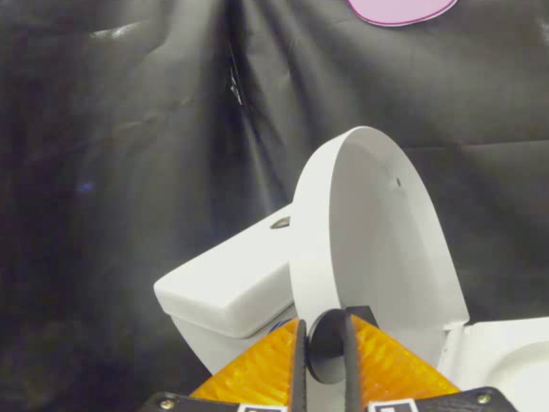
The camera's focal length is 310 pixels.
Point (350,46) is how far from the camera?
638 mm
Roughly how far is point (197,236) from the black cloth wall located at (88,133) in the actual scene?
281 mm
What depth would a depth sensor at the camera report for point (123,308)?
474 mm
